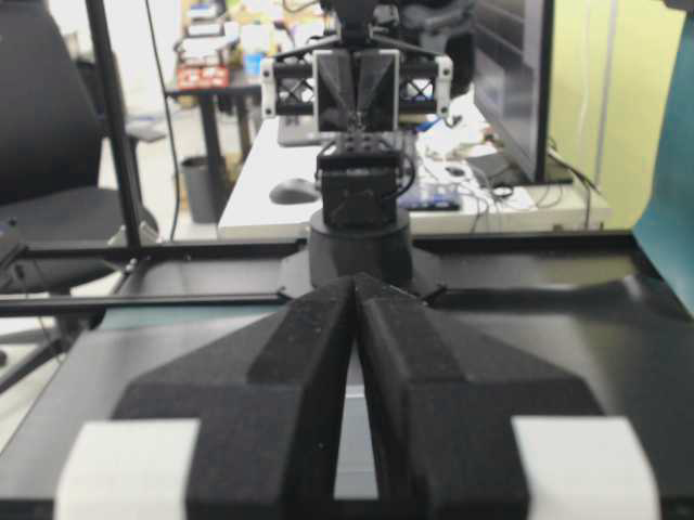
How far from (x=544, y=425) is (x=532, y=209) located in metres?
1.141

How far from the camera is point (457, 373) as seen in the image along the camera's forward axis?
9.0 centimetres

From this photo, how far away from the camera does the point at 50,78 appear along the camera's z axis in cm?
163.8

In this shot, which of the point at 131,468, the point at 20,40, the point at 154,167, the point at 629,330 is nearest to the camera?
the point at 131,468

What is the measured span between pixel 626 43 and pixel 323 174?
1.576m

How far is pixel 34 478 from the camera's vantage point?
22.41 inches

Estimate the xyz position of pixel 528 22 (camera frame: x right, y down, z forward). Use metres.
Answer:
(0.278, -0.371, 1.054)

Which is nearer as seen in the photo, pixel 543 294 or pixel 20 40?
pixel 543 294

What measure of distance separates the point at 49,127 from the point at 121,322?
41.16 inches

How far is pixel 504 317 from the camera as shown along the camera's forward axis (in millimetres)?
763

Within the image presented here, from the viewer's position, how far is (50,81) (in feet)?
5.373

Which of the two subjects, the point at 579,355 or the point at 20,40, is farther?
the point at 20,40

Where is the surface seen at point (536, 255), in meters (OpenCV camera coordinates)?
(0.247, -0.019, 0.901)

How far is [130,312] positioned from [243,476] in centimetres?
74.0

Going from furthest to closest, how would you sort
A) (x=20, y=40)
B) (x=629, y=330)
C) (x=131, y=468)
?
(x=20, y=40)
(x=629, y=330)
(x=131, y=468)

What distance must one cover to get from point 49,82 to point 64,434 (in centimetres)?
125.4

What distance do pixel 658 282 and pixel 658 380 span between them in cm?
19.5

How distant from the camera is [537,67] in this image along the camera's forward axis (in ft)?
3.341

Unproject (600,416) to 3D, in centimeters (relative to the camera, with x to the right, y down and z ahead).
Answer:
(2.9, 1.6, 7.9)

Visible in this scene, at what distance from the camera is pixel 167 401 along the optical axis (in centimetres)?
8.3

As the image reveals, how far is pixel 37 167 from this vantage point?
1.637 metres

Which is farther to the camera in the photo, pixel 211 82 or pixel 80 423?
pixel 211 82

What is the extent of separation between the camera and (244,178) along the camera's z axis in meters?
1.296
